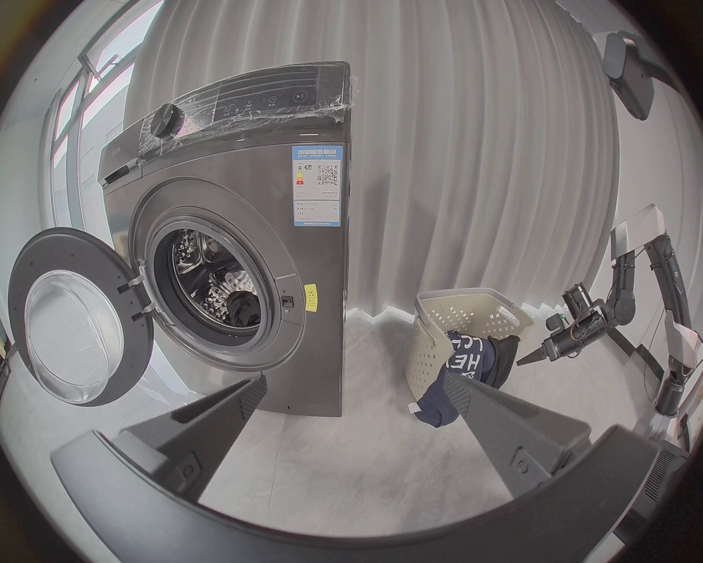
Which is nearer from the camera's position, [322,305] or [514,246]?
[322,305]

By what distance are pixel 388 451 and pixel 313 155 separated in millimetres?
738

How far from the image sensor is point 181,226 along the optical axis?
25.8 cm

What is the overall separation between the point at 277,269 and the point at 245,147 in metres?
0.192

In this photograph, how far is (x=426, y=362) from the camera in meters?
0.522

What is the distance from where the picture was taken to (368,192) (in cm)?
78.6

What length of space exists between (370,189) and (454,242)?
0.490m

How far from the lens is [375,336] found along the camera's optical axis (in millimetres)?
920

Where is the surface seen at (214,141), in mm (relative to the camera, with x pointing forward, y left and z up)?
(197, 197, 202)

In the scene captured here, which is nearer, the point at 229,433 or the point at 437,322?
the point at 229,433

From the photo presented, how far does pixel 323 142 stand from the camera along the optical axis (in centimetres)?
21.1

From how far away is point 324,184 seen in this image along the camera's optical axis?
23.7 centimetres

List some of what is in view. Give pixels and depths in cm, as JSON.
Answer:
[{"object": "washing machine", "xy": [315, 352], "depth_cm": 38.1}, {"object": "drum", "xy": [212, 282], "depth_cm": 63.6}]

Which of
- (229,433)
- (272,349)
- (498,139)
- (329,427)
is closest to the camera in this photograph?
(229,433)

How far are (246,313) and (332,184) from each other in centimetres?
42.7

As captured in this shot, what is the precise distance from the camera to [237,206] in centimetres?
25.2

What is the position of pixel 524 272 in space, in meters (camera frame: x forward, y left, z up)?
(0.969, -1.129, 0.056)

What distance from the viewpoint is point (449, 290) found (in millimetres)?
622
